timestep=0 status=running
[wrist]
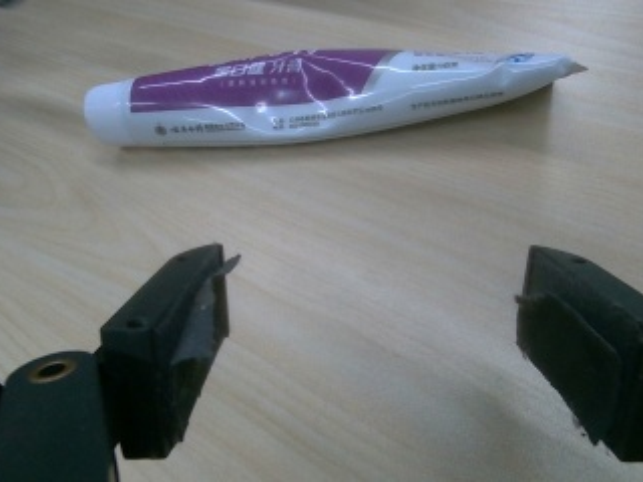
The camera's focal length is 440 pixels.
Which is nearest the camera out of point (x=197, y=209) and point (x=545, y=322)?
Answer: Point (x=545, y=322)
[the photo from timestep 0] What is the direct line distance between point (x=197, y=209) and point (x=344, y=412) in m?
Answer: 0.10 metres
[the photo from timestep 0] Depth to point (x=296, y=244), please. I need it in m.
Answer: 0.17 metres
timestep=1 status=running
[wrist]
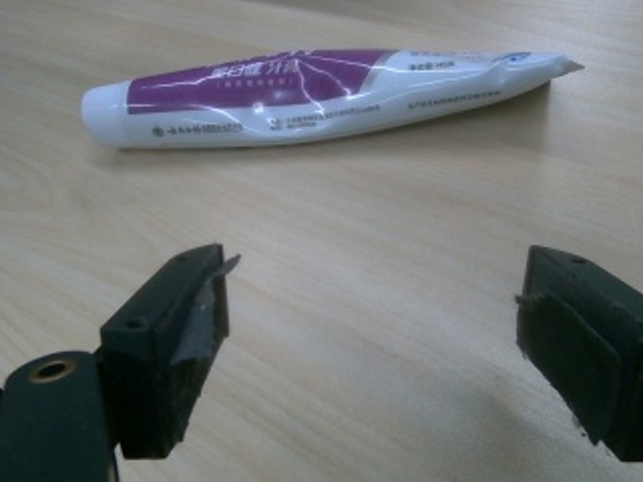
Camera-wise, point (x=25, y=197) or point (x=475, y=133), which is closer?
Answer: Point (x=475, y=133)
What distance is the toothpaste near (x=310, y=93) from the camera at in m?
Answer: 0.18 metres
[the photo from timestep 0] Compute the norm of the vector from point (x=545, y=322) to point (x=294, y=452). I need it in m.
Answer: 0.08 metres
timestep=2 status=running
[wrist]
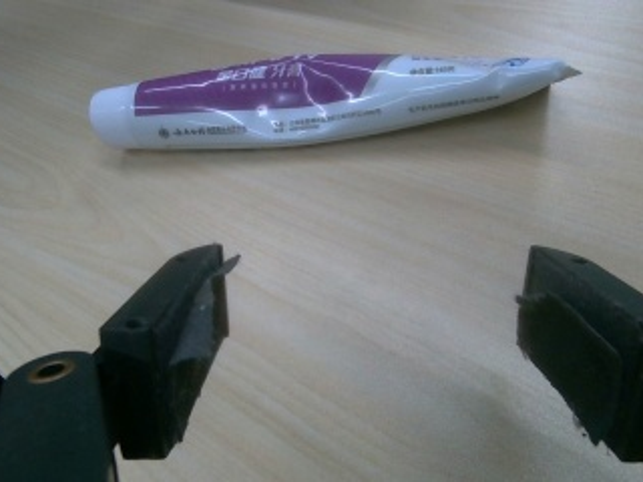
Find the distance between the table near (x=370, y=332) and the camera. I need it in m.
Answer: 0.15 metres
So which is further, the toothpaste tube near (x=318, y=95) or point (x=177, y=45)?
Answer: Point (x=177, y=45)
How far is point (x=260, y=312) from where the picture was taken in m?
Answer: 0.16 metres
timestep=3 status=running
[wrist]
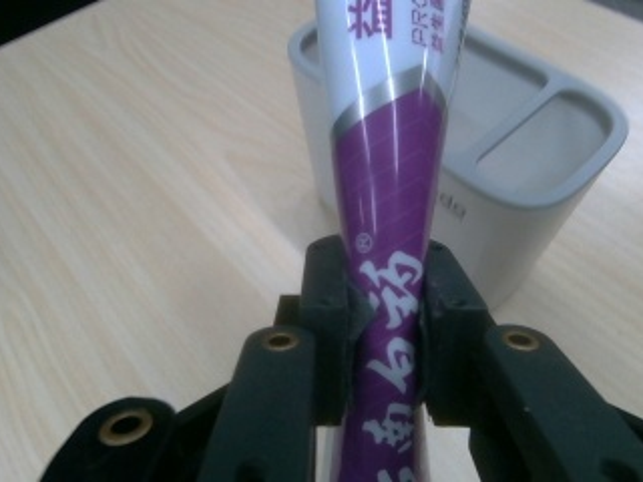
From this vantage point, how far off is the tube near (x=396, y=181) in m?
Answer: 0.08 metres
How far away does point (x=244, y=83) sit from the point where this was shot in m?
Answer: 0.37 metres
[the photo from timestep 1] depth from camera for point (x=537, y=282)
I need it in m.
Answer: 0.08 metres
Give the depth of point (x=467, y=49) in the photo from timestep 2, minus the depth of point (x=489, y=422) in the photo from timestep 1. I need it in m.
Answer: 0.09 metres
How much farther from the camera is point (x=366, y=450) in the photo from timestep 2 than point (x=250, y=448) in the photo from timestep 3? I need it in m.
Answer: 0.08 metres
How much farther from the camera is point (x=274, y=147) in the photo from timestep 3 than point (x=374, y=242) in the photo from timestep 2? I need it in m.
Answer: 0.17 metres
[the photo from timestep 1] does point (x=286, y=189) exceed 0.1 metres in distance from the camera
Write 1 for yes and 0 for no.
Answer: 1
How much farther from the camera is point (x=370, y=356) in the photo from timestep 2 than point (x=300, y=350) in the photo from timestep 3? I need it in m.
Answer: 0.08 metres
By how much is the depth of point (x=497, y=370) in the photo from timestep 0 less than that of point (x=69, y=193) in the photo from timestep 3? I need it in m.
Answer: 0.20 metres
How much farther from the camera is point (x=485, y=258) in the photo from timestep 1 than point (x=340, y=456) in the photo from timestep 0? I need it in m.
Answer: 0.02 metres
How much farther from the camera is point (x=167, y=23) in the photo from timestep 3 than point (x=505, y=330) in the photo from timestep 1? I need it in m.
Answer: 0.30 metres
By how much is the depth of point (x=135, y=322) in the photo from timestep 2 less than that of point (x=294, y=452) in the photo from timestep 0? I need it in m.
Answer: 0.06 metres
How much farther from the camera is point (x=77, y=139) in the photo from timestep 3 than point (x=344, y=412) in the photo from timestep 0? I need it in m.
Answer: 0.22 metres
